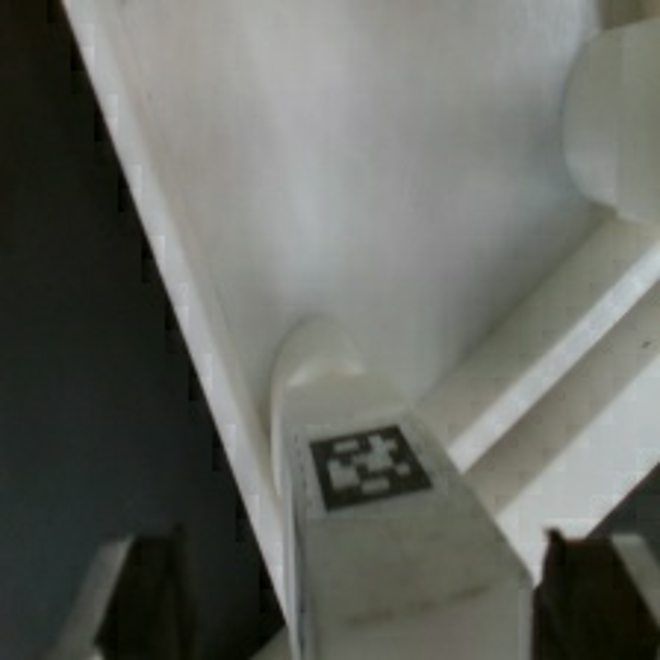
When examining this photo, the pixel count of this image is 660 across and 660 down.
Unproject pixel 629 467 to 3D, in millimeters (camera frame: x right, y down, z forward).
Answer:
(94, 26, 150)

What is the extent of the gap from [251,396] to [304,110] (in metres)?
0.055

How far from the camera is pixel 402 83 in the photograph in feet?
0.493

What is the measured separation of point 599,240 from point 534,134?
0.103 feet

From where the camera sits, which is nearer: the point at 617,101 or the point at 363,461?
the point at 363,461

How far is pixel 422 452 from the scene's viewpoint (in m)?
0.097

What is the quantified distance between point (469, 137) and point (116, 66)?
0.351 feet

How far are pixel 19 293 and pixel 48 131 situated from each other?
0.030m

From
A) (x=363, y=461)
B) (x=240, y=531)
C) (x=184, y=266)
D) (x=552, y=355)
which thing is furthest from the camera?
(x=240, y=531)

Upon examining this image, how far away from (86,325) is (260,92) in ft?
0.223

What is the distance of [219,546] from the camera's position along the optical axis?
16.3 cm

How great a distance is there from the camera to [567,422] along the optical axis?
0.485 ft

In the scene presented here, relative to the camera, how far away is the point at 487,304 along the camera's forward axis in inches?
6.47

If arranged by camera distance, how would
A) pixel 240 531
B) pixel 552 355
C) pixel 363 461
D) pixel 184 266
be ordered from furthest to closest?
pixel 240 531 > pixel 552 355 > pixel 184 266 > pixel 363 461

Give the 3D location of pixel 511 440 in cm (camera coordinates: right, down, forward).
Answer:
(5.7, 2.1, 15.1)

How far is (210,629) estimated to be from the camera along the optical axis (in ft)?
0.545

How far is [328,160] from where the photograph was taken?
0.490 feet

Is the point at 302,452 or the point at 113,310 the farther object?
the point at 113,310

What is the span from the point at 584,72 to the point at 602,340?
50 mm

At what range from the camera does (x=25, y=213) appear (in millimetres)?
139

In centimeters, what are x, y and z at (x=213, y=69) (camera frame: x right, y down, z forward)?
(-3.6, -4.3, 14.0)

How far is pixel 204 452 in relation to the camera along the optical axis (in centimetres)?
15.8

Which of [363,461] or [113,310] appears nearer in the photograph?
[363,461]
